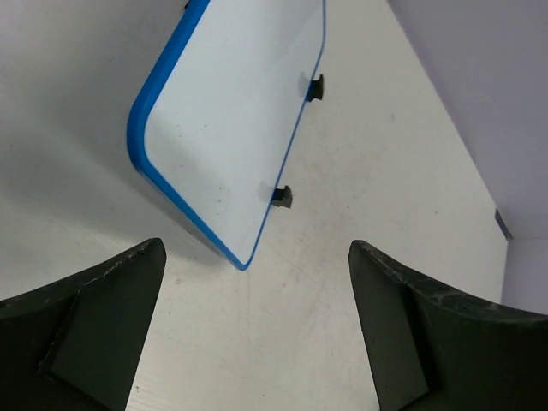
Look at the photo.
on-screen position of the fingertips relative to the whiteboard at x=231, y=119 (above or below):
below
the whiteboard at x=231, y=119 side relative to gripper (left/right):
left
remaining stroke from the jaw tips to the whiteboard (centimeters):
9.2
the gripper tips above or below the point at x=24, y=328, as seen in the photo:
above
